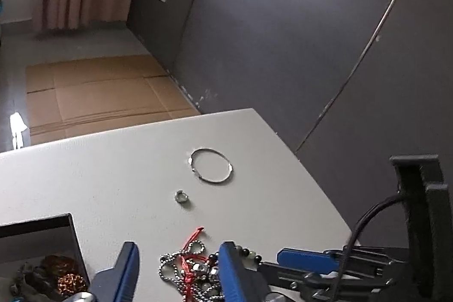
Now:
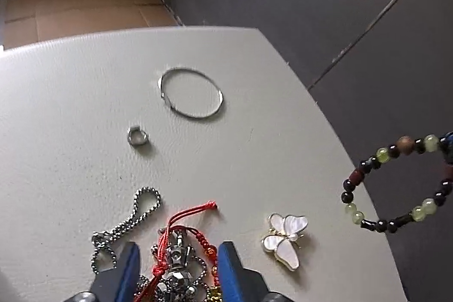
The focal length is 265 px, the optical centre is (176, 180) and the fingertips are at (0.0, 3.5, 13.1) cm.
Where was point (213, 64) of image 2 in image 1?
[223, 142]
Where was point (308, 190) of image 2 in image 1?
[301, 229]
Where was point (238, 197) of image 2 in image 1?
[253, 235]
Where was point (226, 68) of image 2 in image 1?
[233, 144]
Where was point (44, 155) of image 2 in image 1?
[123, 211]
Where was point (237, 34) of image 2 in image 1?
[238, 115]
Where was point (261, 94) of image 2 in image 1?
[259, 161]
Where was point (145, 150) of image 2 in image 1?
[187, 205]
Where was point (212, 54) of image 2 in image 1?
[221, 134]
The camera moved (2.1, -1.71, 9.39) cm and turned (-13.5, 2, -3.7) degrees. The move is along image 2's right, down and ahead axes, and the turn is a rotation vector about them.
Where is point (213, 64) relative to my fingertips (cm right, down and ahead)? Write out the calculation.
Same point in image 1: (223, 142)
Lens distortion: too large to triangulate
Depth by eye ≈ 21.6 cm
Right of the camera ≈ 3.2 cm
Down from the camera ≈ -10.2 cm
From the fingertips = (right, down, depth) - fingertips = (3.2, -10.2, 21.6) - (0.0, 3.5, 13.1) = (3.2, -13.7, 8.5) cm
If I closed now, would that point be between the fingertips? no
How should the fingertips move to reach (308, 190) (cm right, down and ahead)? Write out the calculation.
Same point in image 1: (301, 229)
Lens distortion: too large to triangulate
Depth by eye ≈ 19.2 cm
Right of the camera ≈ 10.5 cm
Down from the camera ≈ 0.8 cm
From the fingertips = (right, down, depth) - fingertips = (10.5, 0.8, 19.2) - (0.0, 3.5, 13.1) = (10.5, -2.7, 6.1) cm
If I closed now, would that point be between the fingertips? no
